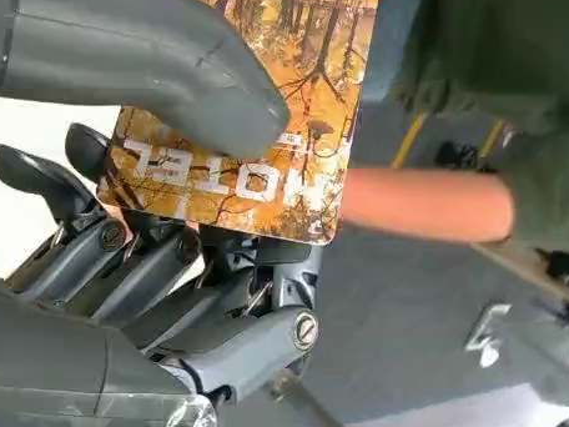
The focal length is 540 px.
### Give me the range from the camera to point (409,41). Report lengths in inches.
Maybe 29.7 inches.

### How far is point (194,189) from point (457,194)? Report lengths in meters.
Straight line: 0.433 meters.

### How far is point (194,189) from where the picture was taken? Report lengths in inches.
That's 5.0 inches.

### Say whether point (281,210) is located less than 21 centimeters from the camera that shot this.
Yep

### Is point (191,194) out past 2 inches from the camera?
Yep

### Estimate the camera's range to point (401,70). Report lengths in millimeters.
Point (401,70) sits about 785 millimeters away.

